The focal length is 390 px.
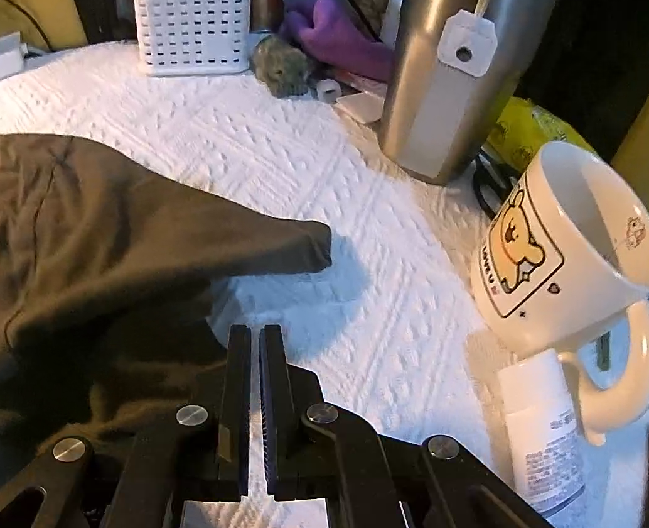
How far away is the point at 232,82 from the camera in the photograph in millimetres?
287

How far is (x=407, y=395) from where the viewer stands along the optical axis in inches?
6.56

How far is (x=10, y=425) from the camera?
0.329 feet

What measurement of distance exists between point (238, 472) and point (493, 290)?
16.3cm

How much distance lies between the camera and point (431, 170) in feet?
0.715

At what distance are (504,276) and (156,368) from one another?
0.539 ft

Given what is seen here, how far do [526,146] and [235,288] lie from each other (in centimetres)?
23.7

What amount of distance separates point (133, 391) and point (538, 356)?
0.171 meters

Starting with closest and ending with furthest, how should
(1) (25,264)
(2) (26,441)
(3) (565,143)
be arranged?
(2) (26,441) → (1) (25,264) → (3) (565,143)

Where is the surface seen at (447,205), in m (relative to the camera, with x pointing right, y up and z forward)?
(0.082, 0.037, 0.245)

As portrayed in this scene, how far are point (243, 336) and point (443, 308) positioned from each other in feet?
0.403

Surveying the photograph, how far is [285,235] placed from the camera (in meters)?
0.181

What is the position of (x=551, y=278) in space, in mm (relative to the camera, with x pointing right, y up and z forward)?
(103, -8, 153)

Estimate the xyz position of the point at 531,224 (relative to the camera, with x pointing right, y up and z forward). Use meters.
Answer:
(0.096, 0.016, 0.158)

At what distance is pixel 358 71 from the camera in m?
0.292

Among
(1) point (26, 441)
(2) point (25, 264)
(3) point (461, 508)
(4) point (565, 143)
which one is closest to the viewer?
(3) point (461, 508)

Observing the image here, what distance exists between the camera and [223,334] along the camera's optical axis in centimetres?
16.5

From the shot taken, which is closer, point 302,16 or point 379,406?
point 379,406

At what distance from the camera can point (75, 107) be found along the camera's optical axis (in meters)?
0.238

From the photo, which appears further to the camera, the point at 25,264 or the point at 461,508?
the point at 25,264

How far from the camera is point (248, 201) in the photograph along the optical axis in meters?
0.214

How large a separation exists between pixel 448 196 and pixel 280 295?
0.451ft
